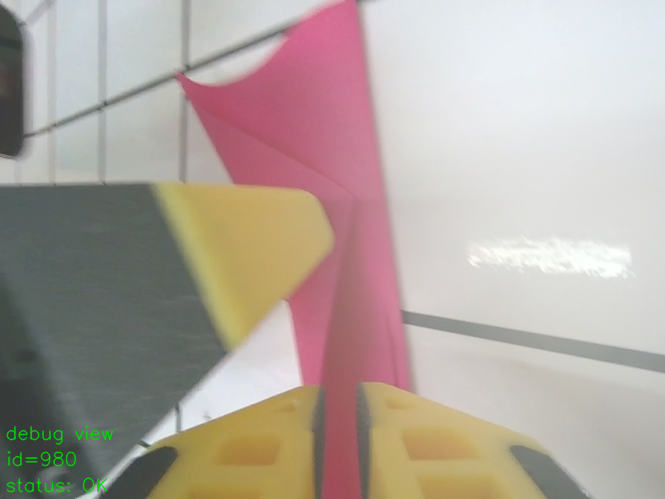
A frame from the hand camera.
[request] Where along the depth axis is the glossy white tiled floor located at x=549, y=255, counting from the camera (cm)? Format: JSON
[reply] {"value_cm": 9.7}
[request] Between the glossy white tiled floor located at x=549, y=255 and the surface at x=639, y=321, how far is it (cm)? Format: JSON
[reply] {"value_cm": 2.2}
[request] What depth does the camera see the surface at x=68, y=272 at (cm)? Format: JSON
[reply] {"value_cm": 7.5}
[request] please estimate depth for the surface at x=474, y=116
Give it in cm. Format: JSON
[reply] {"value_cm": 10.8}
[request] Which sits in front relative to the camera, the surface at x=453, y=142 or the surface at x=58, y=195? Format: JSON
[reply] {"value": "surface at x=58, y=195"}
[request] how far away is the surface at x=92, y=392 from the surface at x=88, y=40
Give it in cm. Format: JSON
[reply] {"value_cm": 28.6}
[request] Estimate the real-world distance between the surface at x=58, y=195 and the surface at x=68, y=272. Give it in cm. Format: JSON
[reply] {"value_cm": 1.4}
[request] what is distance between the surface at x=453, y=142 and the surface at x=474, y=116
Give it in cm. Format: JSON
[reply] {"value_cm": 0.8}
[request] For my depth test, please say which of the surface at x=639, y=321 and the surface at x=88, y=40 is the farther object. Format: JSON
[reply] {"value": "surface at x=88, y=40"}
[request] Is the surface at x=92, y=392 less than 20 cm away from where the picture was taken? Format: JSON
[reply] {"value": true}
